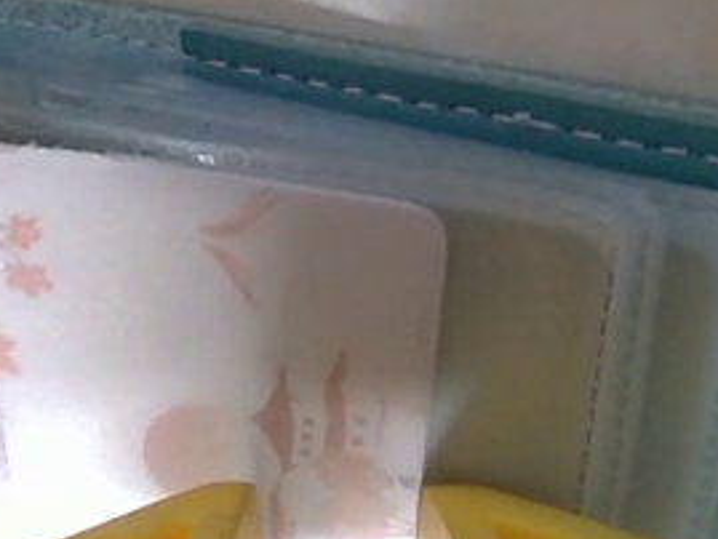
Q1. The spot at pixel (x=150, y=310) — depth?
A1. roughly 0.086 m

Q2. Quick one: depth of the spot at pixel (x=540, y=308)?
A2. roughly 0.081 m

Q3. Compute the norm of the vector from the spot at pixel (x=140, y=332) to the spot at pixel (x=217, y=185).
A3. roughly 0.016 m

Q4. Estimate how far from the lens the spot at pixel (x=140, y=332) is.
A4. roughly 0.087 m

